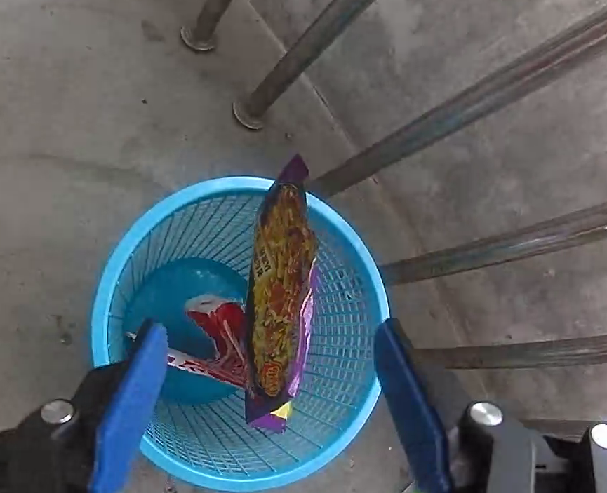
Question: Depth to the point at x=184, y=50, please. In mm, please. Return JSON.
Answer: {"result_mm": 572}

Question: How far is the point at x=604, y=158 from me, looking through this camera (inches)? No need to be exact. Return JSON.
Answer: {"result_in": 15}

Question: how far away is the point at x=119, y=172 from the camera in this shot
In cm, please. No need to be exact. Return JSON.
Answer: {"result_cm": 50}

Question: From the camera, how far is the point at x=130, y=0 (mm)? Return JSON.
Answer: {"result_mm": 541}

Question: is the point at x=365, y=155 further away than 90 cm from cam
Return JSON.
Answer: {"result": false}

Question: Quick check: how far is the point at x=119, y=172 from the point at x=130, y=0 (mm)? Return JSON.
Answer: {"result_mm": 287}

